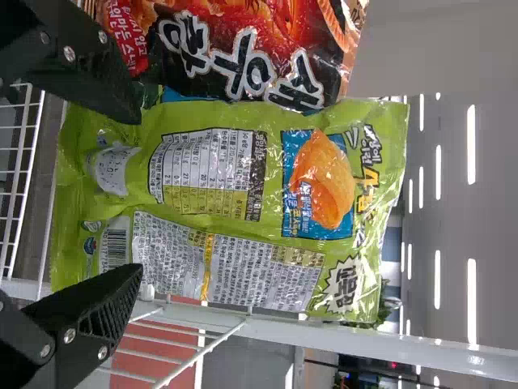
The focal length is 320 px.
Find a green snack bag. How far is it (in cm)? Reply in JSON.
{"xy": [256, 204], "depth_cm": 19.4}
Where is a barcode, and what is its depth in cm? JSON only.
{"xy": [116, 238], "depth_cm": 20.5}
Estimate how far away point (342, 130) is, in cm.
20.7
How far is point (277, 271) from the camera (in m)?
0.213
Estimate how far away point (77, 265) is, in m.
0.214
